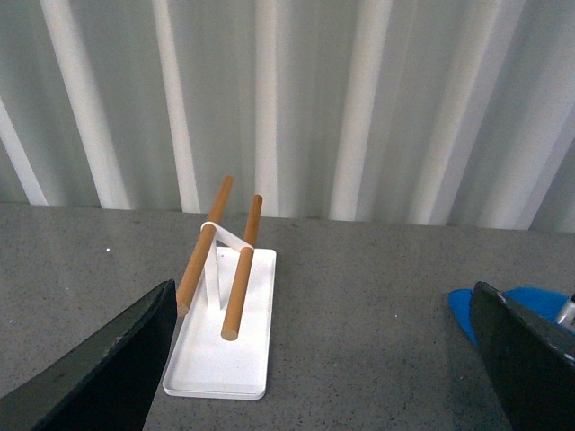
<question>Can you estimate how far the desktop at [360, 297] is from point [259, 189], in mm? No need to be exact.</question>
<answer>281 mm</answer>
<question>Between point [504, 205] and the desktop at [360, 297], which is further from where the shot was taken?</question>
<answer>point [504, 205]</answer>
<question>What's the distance to point [47, 272] from the camera position, in mm? No need to be exact.</question>
<answer>525 mm</answer>
<question>I'd like the distance from the camera to point [259, 189]. (Unit: mm) No need to be exact.</question>
<answer>671 mm</answer>
